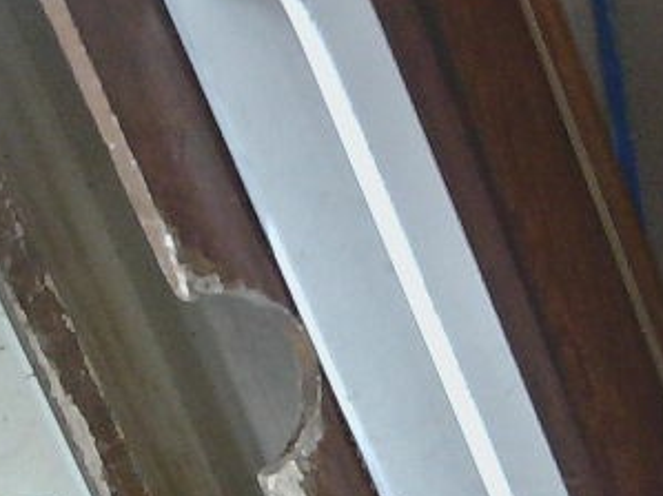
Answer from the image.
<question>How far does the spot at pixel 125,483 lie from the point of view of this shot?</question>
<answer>It's about 27.0 centimetres away.</answer>
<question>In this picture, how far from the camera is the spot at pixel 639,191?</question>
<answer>35.6 centimetres from the camera.</answer>
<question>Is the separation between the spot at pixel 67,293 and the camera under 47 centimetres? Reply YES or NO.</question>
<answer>YES</answer>
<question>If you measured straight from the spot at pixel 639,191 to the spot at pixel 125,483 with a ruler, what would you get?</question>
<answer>19.8 centimetres or so.</answer>
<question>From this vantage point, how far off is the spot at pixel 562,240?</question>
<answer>Close to 34.5 centimetres.</answer>
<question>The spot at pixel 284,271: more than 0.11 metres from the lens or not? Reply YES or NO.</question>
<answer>YES</answer>
